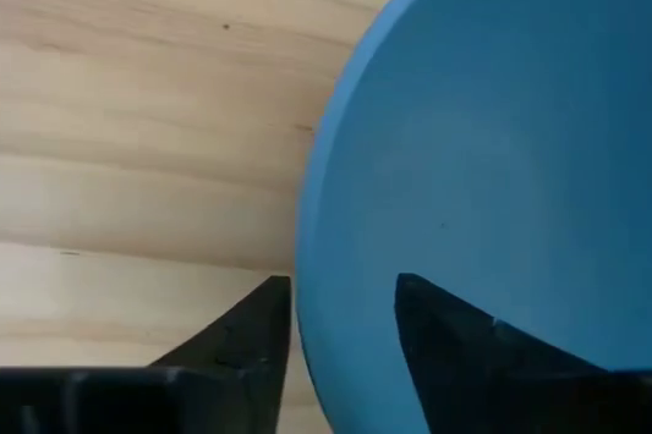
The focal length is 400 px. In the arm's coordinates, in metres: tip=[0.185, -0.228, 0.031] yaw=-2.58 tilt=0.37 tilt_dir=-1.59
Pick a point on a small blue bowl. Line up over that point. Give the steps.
Small blue bowl: pixel (510, 177)
Where the gripper would land: (333, 272)
Offset right in the picture ≈ 0.082 m
Offset up in the picture ≈ 0.032 m
Picture right, in the arm's axes = (cos(yaw), sin(yaw)) = (cos(-2.58), sin(-2.58)) = (-0.846, -0.533)
Picture up, in the arm's axes = (-sin(yaw), cos(yaw)) = (0.533, -0.846)
Move = offset right × picture right + offset up × picture up = 0.082 × (-0.846, -0.533) + 0.032 × (0.533, -0.846) = (-0.052, -0.071) m
Target = tip + move = (0.185, -0.228) + (-0.052, -0.071) = (0.133, -0.299) m
Length of the move = √((-0.052)² + (-0.071)²) = 0.088 m
Already lined up (within 0.02 m)? 0.088 ≥ 0.02, so no
